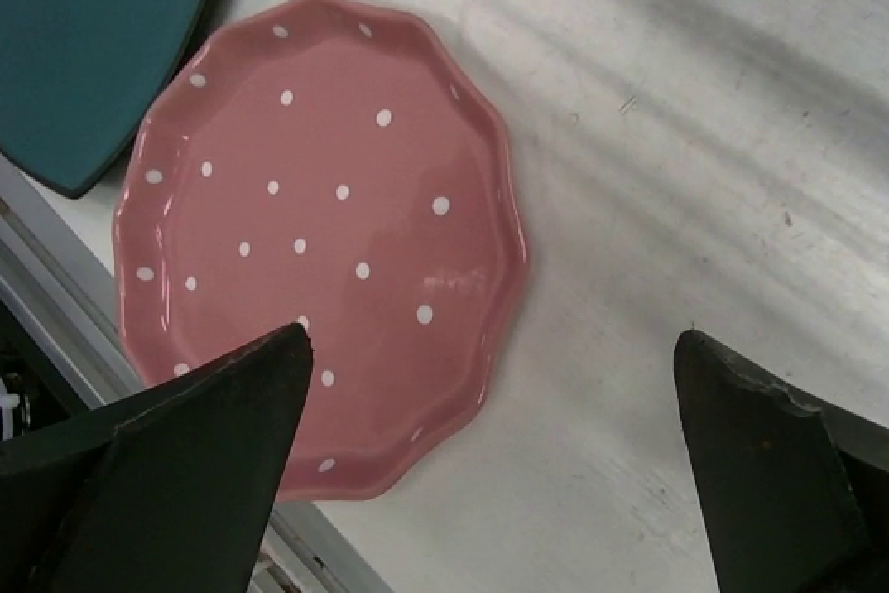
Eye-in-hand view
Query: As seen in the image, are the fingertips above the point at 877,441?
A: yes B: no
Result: A
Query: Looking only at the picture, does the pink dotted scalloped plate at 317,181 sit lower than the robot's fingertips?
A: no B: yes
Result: A
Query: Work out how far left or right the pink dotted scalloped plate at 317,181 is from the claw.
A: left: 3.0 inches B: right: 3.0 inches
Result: A
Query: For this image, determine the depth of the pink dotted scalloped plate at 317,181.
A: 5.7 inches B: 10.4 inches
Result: B
